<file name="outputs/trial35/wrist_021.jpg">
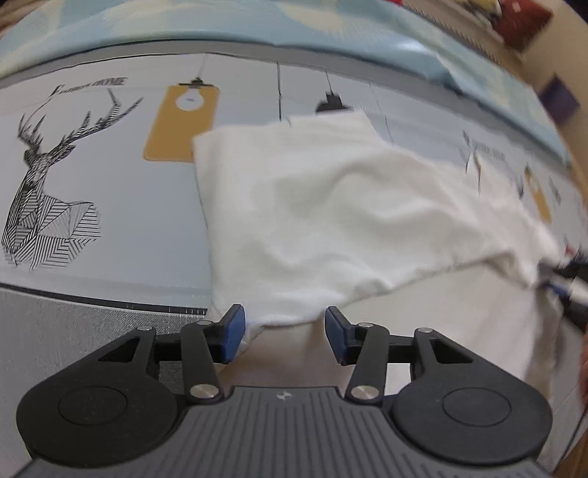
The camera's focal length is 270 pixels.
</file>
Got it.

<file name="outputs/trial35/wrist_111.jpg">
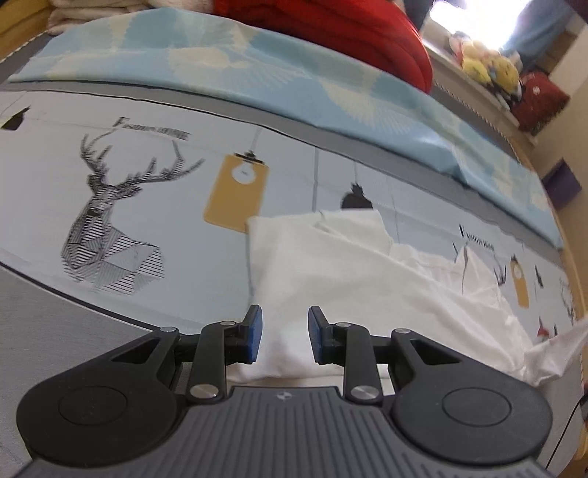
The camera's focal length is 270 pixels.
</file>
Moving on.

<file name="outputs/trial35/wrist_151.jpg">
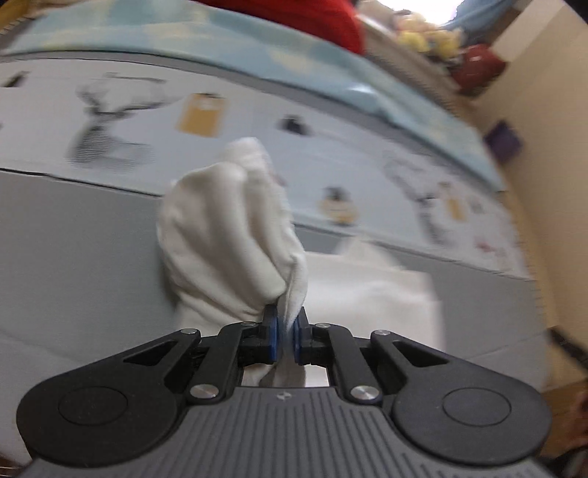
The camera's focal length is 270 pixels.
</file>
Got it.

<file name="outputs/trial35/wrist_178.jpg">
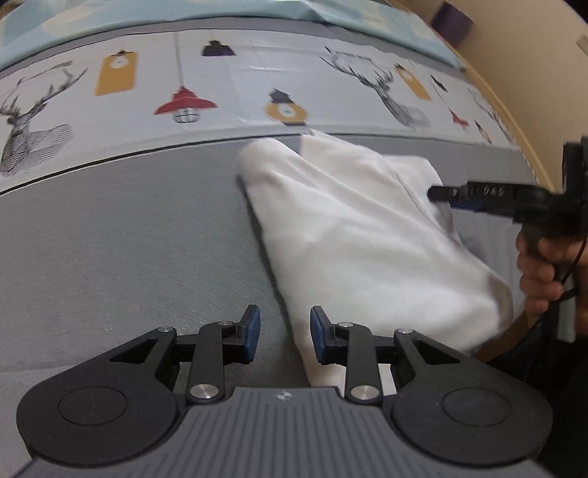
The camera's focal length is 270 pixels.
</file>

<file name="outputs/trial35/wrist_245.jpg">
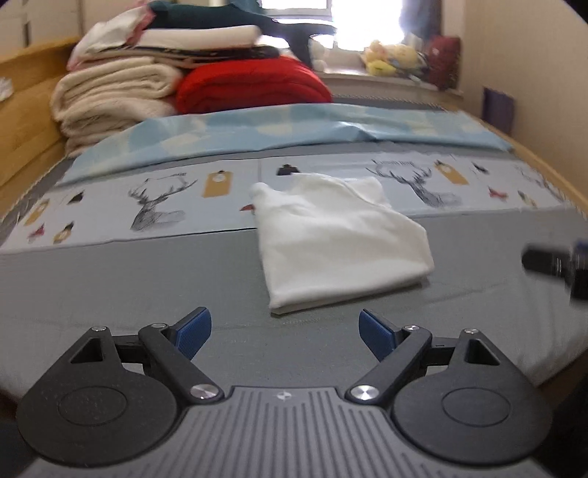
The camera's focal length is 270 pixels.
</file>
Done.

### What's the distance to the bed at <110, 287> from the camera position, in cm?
38

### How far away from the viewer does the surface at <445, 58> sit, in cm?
116

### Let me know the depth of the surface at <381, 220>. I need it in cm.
41

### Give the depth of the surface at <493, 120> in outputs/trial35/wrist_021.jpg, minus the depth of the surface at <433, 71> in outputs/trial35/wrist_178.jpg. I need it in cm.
-20

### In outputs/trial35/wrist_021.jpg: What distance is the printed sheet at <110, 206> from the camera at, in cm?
19

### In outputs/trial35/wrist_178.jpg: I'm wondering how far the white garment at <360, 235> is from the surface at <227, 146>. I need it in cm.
18

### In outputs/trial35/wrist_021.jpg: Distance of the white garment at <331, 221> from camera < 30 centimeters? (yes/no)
yes

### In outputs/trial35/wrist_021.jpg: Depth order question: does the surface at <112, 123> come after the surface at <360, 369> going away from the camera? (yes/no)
yes

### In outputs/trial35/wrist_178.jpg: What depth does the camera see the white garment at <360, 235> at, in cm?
22

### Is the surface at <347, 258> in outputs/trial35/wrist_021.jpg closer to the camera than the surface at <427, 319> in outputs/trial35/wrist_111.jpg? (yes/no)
yes

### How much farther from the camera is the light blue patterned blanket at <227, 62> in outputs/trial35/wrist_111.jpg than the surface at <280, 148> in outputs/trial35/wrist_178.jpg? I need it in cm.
20

